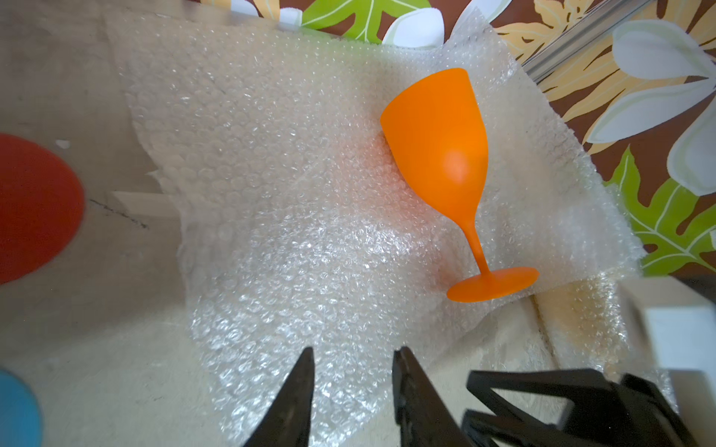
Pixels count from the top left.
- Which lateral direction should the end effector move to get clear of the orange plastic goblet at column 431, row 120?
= left
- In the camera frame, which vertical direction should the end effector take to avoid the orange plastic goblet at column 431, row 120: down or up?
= down
